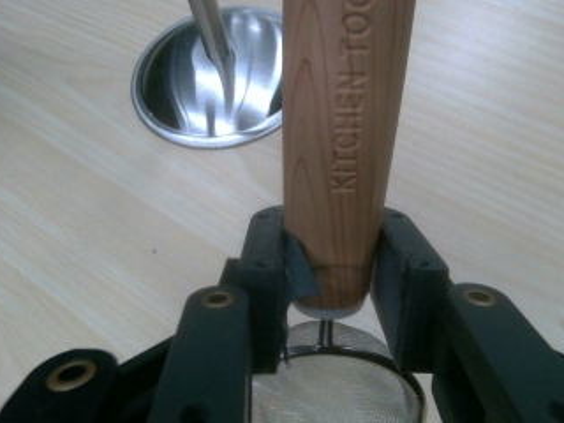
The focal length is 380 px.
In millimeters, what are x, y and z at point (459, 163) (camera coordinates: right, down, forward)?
(117, -32, 248)

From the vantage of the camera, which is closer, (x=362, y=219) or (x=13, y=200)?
(x=362, y=219)

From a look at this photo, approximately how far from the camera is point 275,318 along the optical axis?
0.076 metres

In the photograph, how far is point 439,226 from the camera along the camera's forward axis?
0.231m

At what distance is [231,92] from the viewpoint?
289 millimetres

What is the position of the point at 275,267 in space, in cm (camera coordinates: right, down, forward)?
(-0.1, 1.1, 7.6)

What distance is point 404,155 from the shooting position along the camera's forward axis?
0.837ft

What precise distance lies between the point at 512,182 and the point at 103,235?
267 millimetres

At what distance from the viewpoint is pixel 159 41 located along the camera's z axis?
0.327m

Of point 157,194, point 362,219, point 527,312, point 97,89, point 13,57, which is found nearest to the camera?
point 362,219

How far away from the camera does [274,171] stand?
262 millimetres

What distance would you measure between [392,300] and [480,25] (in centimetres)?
30.2

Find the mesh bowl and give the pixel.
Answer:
[333,388]

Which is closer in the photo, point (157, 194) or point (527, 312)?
point (527, 312)

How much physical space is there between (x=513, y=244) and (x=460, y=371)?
18.8 cm

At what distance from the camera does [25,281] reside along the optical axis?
249mm

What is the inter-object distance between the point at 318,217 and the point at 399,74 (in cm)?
3.4

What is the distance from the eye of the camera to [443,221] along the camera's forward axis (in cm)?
23.3
